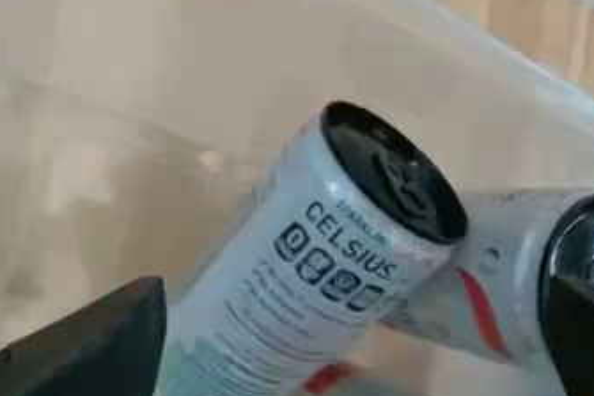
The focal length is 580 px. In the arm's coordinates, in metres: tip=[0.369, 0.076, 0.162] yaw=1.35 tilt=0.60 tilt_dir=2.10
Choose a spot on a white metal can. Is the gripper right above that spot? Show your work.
White metal can: pixel (273, 313)
Going straight down, the gripper lands at: (233, 280)
Gap right in the image ≈ 0.010 m
Gap up in the image ≈ -0.010 m
Image right, in the arm's axes = (cos(yaw), sin(yaw)) = (cos(1.35), sin(1.35)) = (0.219, 0.976)
Image up, in the arm's axes = (-sin(yaw), cos(yaw)) = (-0.976, 0.219)
Move = gap right × image right + gap up × image up = 0.010 × (0.219, 0.976) + (-0.010) × (-0.976, 0.219) = (0.012, 0.008) m
Goal = tip + move = (0.369, 0.076) + (0.012, 0.008) = (0.381, 0.084) m
Distance to move = √(0.012² + 0.008²) = 0.014 m
Lined up (within 0.02 m)? 0.014 < 0.02, so yes
